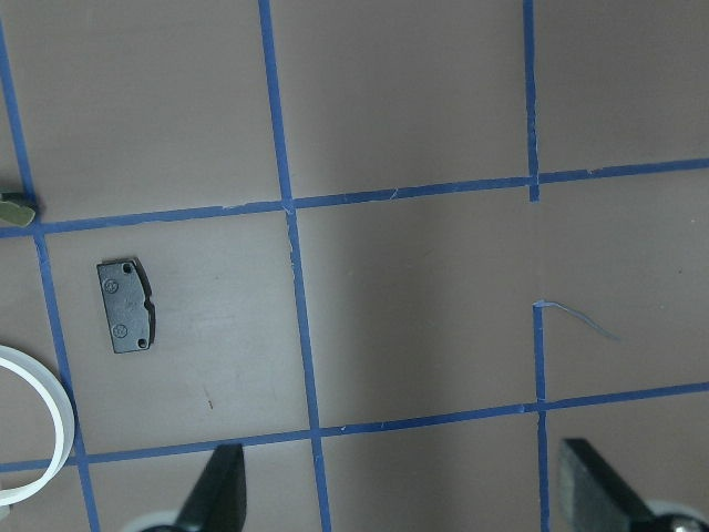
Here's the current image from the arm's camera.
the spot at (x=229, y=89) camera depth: 480 millimetres.
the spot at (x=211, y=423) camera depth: 530 millimetres.
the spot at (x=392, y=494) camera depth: 556 millimetres.
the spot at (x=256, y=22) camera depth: 472 millimetres.
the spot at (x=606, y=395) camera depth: 552 millimetres.
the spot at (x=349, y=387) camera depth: 533 millimetres.
